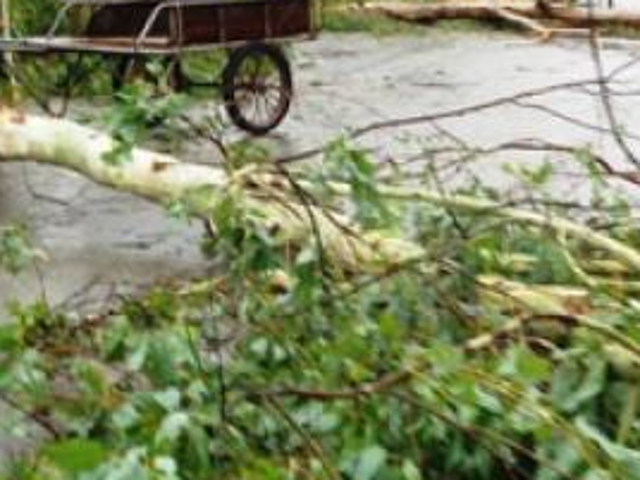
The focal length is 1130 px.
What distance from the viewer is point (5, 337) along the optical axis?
3164 millimetres

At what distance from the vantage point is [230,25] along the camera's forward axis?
8242 millimetres

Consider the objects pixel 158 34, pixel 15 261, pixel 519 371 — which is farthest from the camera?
pixel 158 34

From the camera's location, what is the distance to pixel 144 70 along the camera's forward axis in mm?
8775

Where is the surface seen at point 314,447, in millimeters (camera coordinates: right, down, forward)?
(-12, 431, 2348)

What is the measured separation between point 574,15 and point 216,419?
1654 centimetres

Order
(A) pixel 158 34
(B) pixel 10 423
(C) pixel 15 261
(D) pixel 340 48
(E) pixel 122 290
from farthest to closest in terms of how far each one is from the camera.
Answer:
(D) pixel 340 48 → (A) pixel 158 34 → (E) pixel 122 290 → (C) pixel 15 261 → (B) pixel 10 423

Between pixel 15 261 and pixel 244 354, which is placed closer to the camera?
pixel 244 354

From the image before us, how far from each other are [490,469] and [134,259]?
3.12 metres

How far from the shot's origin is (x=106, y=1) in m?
8.50

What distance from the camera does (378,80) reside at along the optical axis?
506 inches

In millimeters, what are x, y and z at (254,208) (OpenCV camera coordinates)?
(-224, -106, 3860)

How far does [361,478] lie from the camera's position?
2397 mm

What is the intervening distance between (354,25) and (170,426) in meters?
17.9

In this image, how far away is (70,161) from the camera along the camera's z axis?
5330 millimetres

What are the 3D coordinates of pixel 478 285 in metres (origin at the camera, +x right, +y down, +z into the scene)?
(0.45, 0.13, 3.19)

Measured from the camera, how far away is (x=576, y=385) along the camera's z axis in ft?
8.94

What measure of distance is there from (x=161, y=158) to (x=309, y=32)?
14.8 feet

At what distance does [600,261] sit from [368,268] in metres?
0.72

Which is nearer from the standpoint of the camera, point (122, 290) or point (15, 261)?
point (15, 261)

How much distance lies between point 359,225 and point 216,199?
1.58ft

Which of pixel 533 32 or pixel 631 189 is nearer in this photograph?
pixel 631 189

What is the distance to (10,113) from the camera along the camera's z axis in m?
5.73
